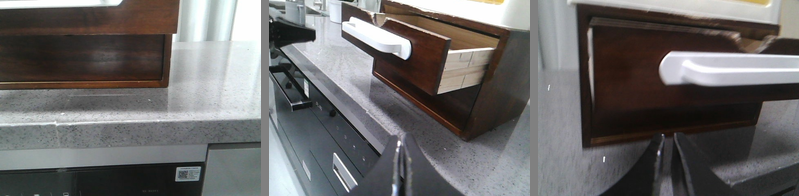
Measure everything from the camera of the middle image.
The camera sees point (333, 168) at a depth of 68 cm.
The camera sees the side wall at (466, 66) at a depth of 30 cm.
The camera sees point (405, 117) at a depth of 44 cm.
